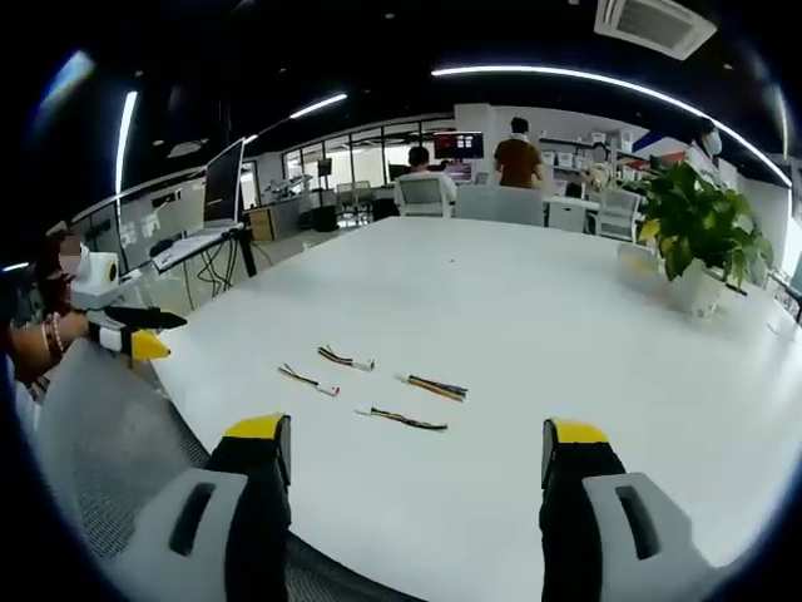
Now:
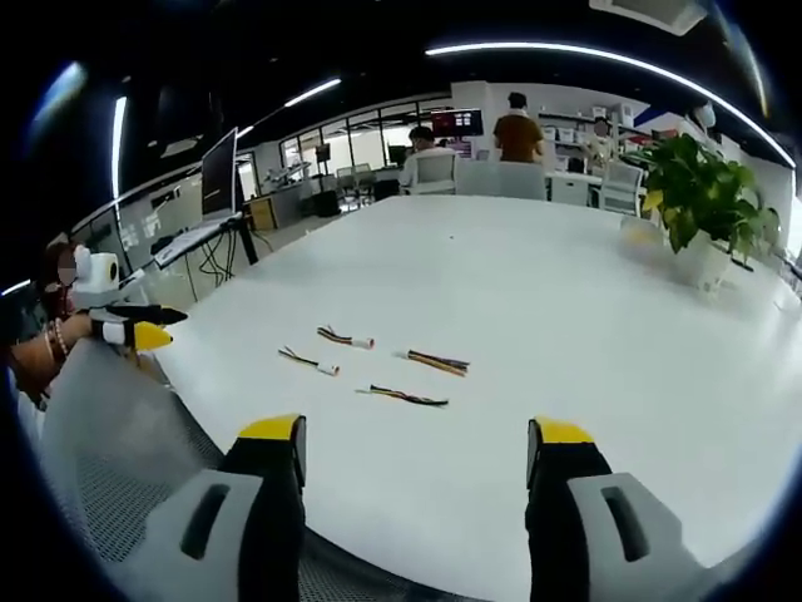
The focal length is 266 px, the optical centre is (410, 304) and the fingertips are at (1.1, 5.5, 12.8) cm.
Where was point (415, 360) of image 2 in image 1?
[414, 384]
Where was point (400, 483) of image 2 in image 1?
[399, 503]
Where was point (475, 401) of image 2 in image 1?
[474, 426]
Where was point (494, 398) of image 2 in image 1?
[491, 423]
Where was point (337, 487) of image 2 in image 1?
[336, 504]
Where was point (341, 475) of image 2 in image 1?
[340, 493]
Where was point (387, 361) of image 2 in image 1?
[387, 385]
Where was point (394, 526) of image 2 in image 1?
[393, 543]
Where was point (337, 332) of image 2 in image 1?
[337, 353]
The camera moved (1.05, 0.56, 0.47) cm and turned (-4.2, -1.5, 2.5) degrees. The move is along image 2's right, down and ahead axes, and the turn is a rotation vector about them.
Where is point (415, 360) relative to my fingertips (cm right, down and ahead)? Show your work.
In image 1: (414, 384)
Lens distortion: small
Without the rotation = (414, 384) rotated by (4.2, 1.5, -2.5) degrees = (424, 363)
Shift in x = 424 - 415 = 9 px, too small to triangulate
Depth by eye ≈ 28.8 cm
Right of the camera = (x - centre x) * depth / focal length = (415 - 410) * 28.8 / 266 = 0.5 cm
Down from the camera = (y - centre y) * depth / focal length = (360 - 304) * 28.8 / 266 = 6.1 cm
From the fingertips = (right, down, depth) - fingertips = (0.5, 6.1, 28.8) - (1.1, 5.5, 12.8) = (-0.6, 0.6, 16.0) cm
Between the fingers? no
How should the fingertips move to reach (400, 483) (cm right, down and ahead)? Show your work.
In image 1: (399, 503)
Lens distortion: too large to triangulate
Depth by eye ≈ 17.1 cm
Right of the camera ≈ -0.8 cm
Down from the camera ≈ 13.7 cm
From the fingertips = (right, down, depth) - fingertips = (-0.8, 13.7, 17.1) - (1.1, 5.5, 12.8) = (-1.9, 8.2, 4.3) cm
Between the fingers? no
